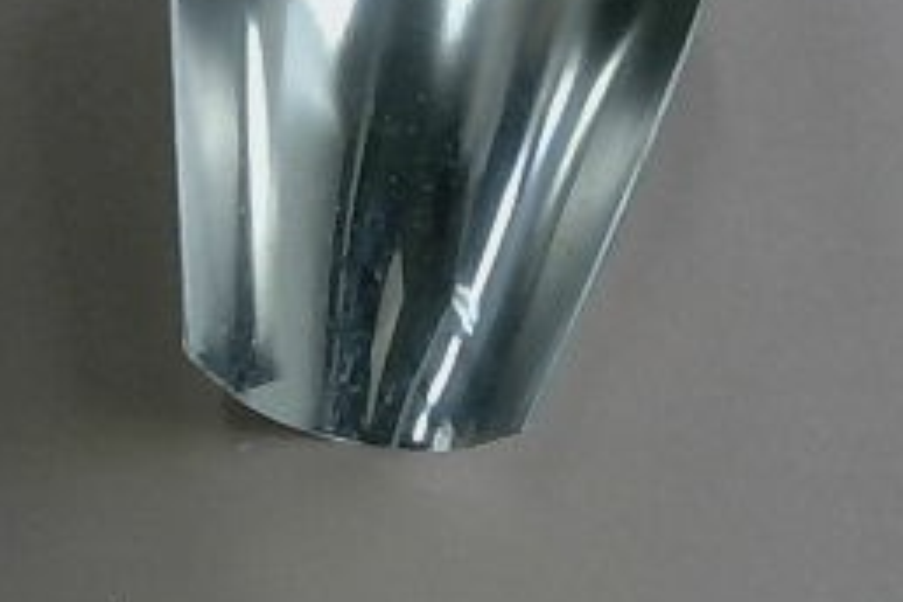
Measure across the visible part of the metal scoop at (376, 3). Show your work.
True span ~ 9.6 cm
Edge pixels: (176, 3), (694, 3)
Span in the image = 694 - 176 = 518 px
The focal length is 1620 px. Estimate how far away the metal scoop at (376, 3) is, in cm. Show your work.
Distance = focal length * true span / span in the image = 1620 * 9.6 / 518 = 30.0 cm
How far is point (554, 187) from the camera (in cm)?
31.7
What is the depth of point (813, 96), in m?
0.327
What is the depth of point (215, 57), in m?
0.302
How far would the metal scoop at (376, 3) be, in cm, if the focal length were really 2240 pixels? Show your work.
Distance = focal length * true span / span in the image = 2240 * 9.6 / 518 = 41.5 cm
